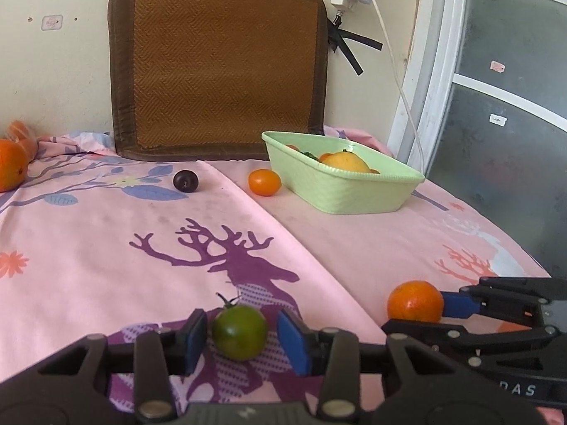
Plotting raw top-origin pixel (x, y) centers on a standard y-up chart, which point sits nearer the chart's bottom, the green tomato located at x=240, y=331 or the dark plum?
the dark plum
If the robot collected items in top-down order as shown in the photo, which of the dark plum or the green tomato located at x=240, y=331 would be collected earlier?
the dark plum
